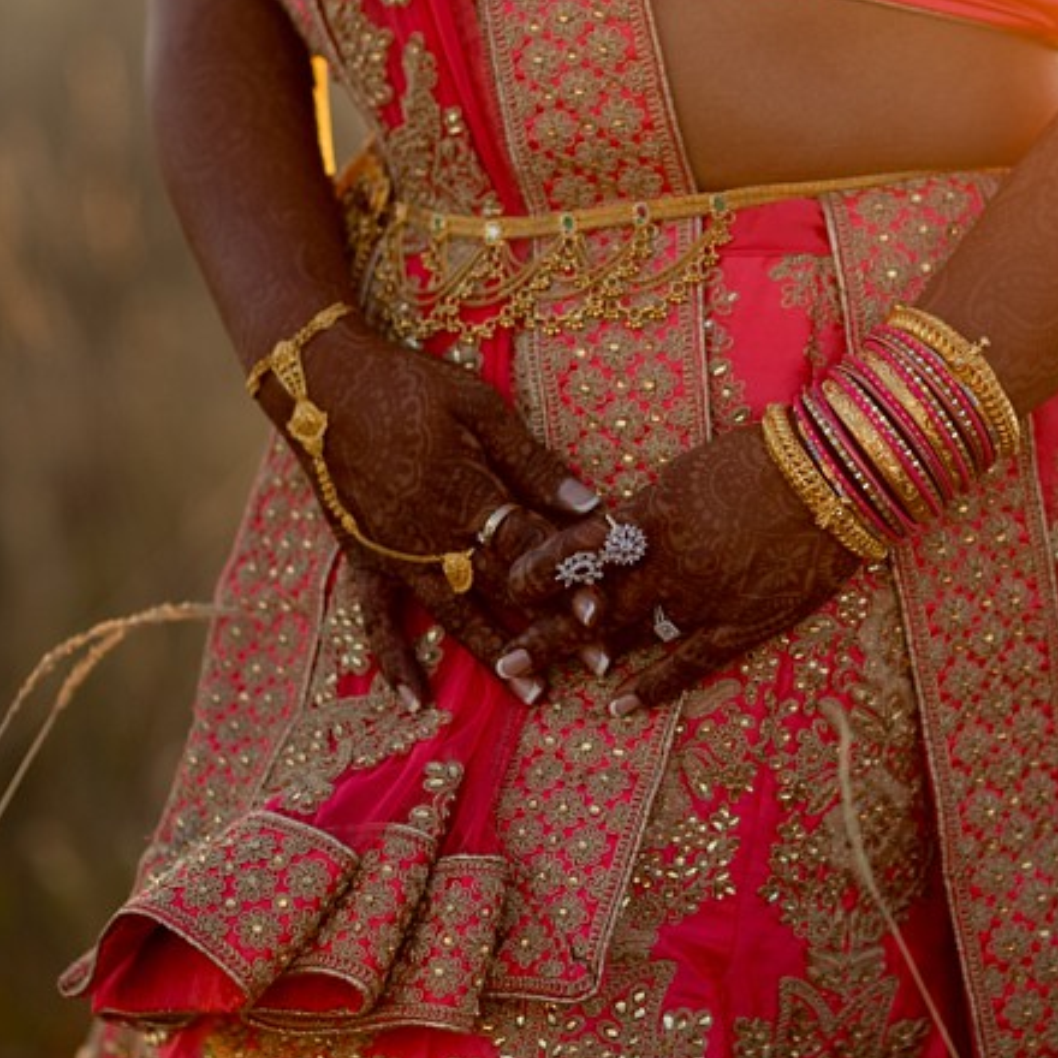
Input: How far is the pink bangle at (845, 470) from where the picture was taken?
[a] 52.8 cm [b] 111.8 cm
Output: [b]
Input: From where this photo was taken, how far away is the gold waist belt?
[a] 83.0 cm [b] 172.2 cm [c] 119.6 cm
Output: [c]
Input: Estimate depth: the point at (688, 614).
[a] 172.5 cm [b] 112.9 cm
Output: [b]
